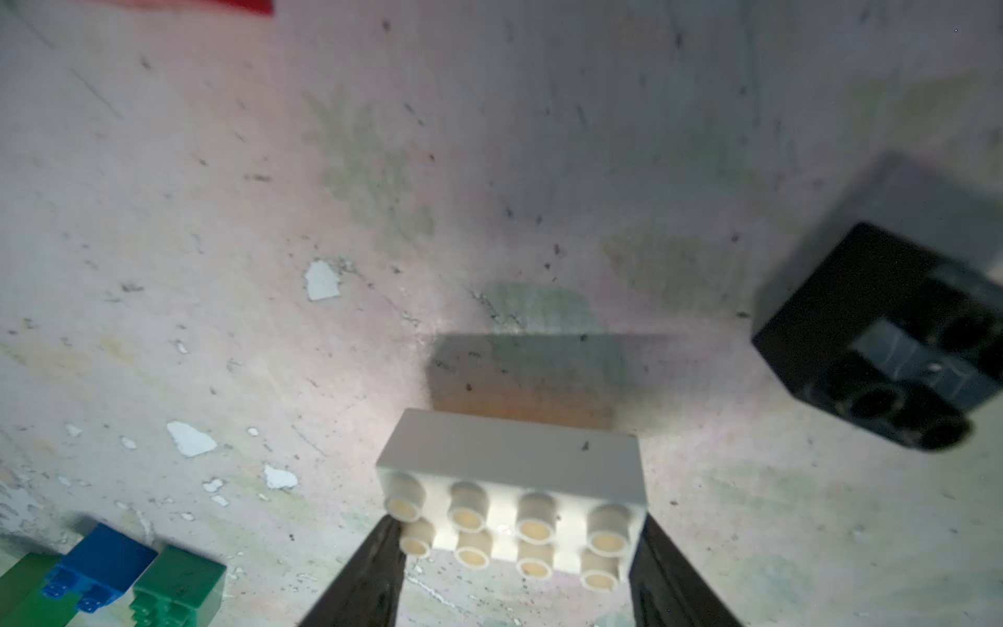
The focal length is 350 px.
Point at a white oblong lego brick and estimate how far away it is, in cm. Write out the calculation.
Pixel: (468, 506)
Endpoints: (465, 532), (471, 483)
Apparent size = √((471 − 465)² + (532 − 483)²) = 49 px
True size ≈ 1.0 cm
Distance from the camera = focal length × true size / apparent size = 350 × 1.0 / 49 = 7.1 cm
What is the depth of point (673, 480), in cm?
11.7
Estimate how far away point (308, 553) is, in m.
0.173
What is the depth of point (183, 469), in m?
0.151
